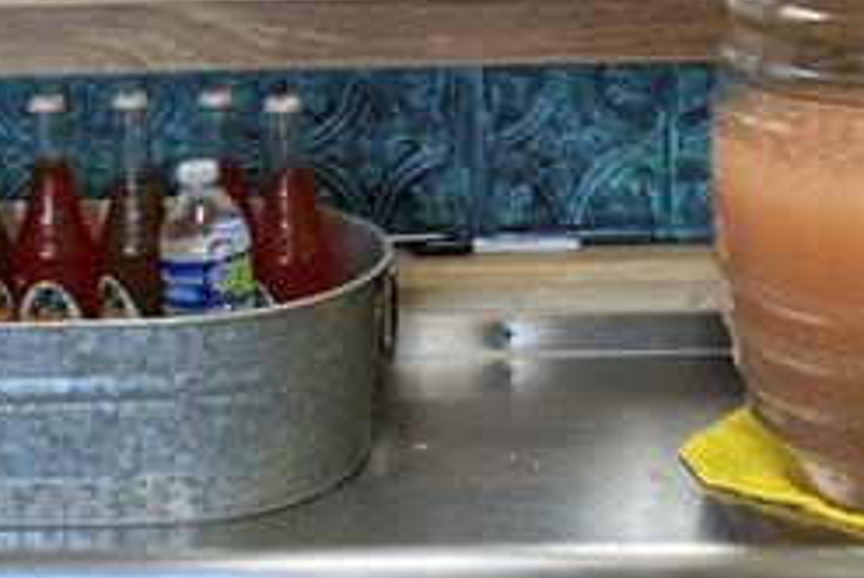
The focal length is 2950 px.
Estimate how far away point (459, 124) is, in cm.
216.2
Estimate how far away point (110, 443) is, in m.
1.830
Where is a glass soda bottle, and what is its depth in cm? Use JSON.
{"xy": [54, 229], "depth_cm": 196.6}
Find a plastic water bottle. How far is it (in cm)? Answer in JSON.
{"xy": [204, 246], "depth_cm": 188.8}
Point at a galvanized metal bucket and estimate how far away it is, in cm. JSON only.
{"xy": [33, 408], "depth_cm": 182.7}
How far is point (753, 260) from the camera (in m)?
1.785
